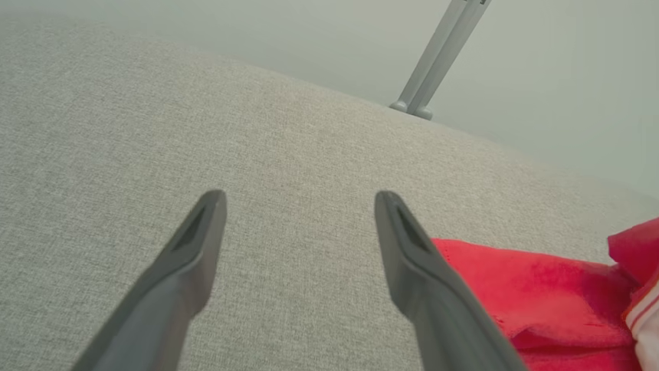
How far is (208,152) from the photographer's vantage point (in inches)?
10.87

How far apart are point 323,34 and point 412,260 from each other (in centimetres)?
68.6

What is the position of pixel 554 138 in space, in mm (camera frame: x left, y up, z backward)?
(-501, 106, -887)

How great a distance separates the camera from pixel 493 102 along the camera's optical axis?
0.817m

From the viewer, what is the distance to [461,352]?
6.9 cm

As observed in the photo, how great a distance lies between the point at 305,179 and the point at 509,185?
0.764 feet

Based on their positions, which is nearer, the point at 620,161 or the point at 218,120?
the point at 218,120

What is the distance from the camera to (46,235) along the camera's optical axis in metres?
0.186

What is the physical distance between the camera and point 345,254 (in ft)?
0.836

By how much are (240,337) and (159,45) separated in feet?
1.069

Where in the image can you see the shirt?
[534,302]

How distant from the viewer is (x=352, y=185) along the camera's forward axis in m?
0.308

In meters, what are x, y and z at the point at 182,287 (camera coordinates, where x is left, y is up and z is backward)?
(0.031, -0.022, -0.077)

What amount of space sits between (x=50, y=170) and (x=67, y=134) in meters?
0.037

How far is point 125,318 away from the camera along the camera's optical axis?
0.216 feet

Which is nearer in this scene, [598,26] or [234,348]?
[234,348]

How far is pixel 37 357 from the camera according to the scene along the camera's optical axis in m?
0.150

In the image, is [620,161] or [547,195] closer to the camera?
[547,195]
